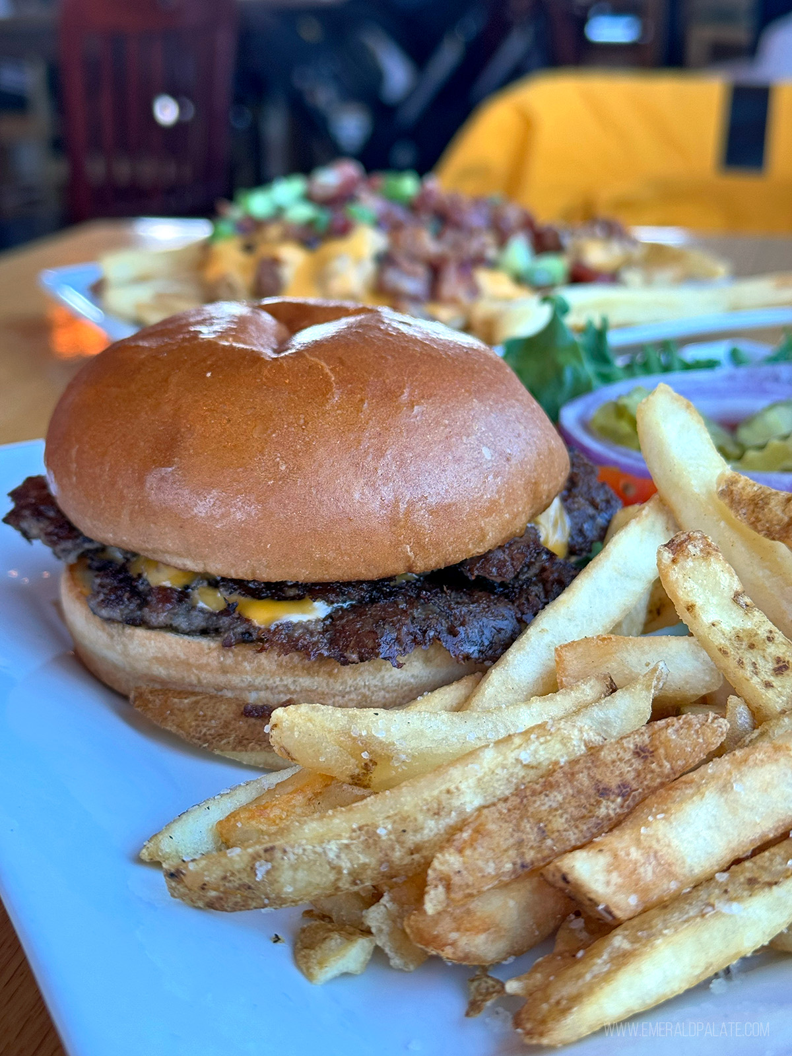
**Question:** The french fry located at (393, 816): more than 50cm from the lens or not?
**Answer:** Nope.

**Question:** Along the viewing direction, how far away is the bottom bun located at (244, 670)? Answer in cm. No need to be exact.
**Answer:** 33

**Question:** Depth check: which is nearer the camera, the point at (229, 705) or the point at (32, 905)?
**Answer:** point at (32, 905)

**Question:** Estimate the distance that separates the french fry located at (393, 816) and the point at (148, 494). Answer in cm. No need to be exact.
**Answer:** 10

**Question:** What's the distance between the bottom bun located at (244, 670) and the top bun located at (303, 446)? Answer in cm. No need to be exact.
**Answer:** 5

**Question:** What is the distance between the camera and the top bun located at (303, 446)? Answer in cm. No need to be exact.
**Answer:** 32

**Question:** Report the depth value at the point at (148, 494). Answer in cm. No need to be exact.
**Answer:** 33

